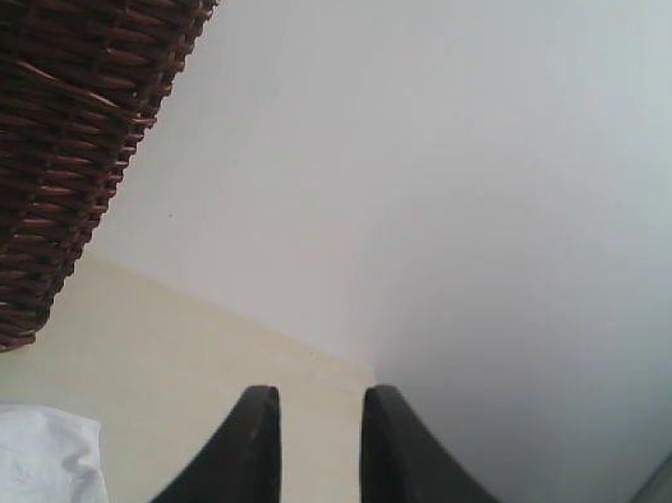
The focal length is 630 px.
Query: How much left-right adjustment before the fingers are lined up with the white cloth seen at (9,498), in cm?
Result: 17.1 centimetres left
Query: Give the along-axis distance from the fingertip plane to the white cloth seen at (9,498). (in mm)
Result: approximately 186 millimetres
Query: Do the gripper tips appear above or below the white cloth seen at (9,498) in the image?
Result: above
